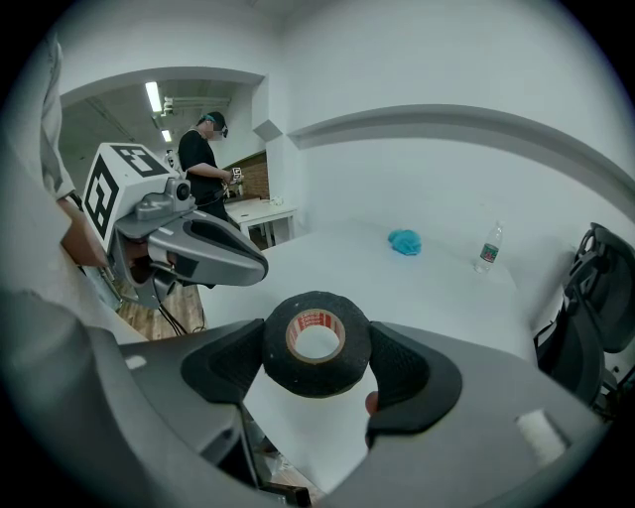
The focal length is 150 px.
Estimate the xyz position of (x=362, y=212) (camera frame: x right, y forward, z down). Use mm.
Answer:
(340, 1116, -292)

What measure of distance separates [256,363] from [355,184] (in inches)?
47.35

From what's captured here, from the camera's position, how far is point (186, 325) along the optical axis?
96.9cm

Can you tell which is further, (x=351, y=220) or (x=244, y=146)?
(x=244, y=146)

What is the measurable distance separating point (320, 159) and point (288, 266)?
3.712 feet

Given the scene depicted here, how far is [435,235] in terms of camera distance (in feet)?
2.586

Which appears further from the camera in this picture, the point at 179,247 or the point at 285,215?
the point at 285,215

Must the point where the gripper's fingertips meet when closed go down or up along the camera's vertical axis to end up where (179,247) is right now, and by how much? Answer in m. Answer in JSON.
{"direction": "up", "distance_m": 0.055}

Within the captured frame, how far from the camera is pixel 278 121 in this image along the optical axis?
1130 millimetres

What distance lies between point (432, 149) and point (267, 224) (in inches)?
79.32

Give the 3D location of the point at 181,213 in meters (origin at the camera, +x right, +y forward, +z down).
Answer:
(-0.139, 0.118, -0.037)

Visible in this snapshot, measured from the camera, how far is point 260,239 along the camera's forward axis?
2.569 meters

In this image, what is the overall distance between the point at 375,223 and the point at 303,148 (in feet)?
3.430

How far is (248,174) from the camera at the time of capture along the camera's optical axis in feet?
8.040

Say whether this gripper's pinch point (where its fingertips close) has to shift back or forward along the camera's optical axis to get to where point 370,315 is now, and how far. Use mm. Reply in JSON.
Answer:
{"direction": "forward", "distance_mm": 230}

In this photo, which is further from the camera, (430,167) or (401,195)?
(401,195)

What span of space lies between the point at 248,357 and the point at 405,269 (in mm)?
554

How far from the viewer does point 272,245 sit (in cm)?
220.4

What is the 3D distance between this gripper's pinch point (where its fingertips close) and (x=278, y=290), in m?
0.337

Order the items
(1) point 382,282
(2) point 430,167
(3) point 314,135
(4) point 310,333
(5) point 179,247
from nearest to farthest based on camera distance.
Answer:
(5) point 179,247 → (4) point 310,333 → (1) point 382,282 → (2) point 430,167 → (3) point 314,135

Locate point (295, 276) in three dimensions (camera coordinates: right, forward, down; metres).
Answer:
(-0.076, 0.479, 0.084)

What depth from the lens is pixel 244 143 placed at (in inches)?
80.38

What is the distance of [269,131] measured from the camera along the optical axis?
4.110ft

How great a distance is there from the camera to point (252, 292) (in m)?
0.407

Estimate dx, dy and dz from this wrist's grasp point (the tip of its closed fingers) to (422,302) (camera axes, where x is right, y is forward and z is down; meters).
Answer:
(0.293, 0.249, 0.090)

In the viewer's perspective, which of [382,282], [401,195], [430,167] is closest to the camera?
[382,282]

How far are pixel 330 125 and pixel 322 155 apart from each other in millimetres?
265
